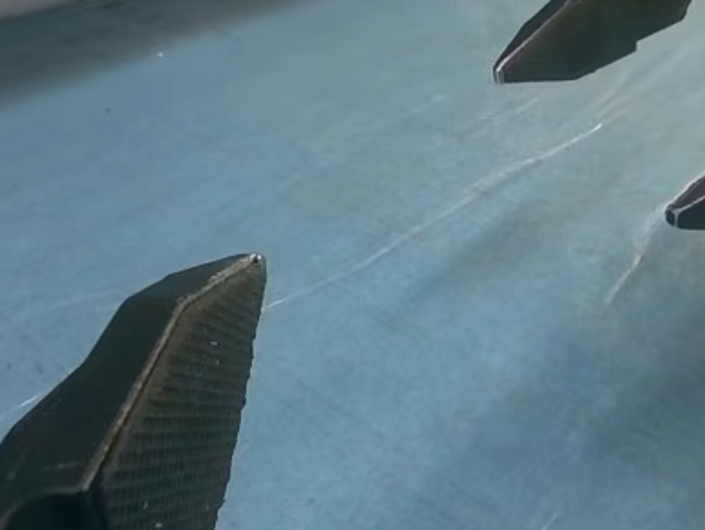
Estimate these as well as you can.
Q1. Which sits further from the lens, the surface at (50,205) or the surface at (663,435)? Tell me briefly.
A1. Looks like the surface at (50,205).

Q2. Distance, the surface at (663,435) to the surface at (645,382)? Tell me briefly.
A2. ~18 mm

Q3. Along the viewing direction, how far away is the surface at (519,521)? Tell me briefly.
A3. 167 mm, roughly.

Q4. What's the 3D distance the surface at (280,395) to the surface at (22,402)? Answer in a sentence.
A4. The distance is about 73 mm.

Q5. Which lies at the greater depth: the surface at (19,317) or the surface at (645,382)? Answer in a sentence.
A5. That would be the surface at (19,317).

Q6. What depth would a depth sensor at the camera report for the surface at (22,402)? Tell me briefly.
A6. Depth: 215 mm.

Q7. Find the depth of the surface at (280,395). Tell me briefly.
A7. Somewhere near 206 mm.

